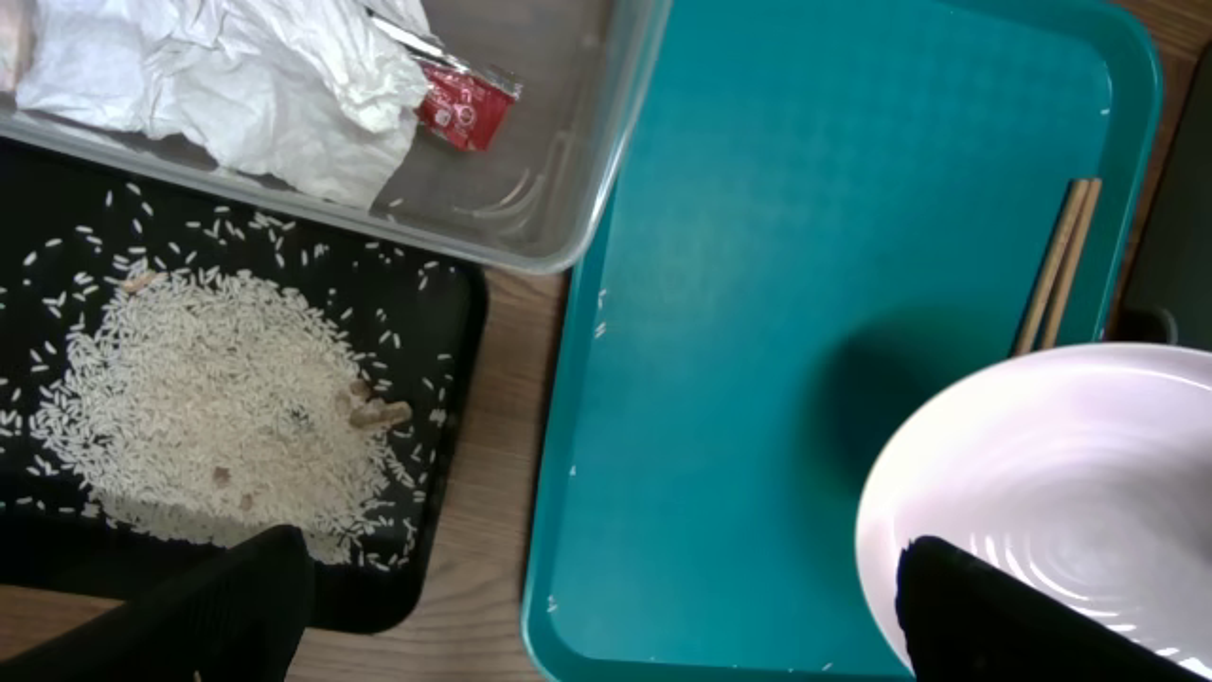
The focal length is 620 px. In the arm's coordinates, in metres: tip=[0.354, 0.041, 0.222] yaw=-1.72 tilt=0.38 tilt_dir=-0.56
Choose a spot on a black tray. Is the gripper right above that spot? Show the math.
Black tray: pixel (65, 556)
Going straight down, the gripper lands at: (539, 358)
Error right in the picture ~ -0.229 m
Error up in the picture ~ -0.094 m
Picture right, in the arm's axes = (cos(yaw), sin(yaw)) = (cos(-1.72), sin(-1.72)) = (-0.149, -0.989)
Picture up, in the arm's axes = (-sin(yaw), cos(yaw)) = (0.989, -0.149)
Move = error right * picture right + error up * picture up = -0.229 * (-0.149, -0.989) + (-0.094) * (0.989, -0.149) = (-0.059, 0.240) m
Goal = tip + move = (0.354, 0.041) + (-0.059, 0.240) = (0.295, 0.281) m
Length of the move = sqrt((-0.059)**2 + 0.240**2) = 0.247 m
Lined up (within 0.02 m)? 0.247 >= 0.02, so no
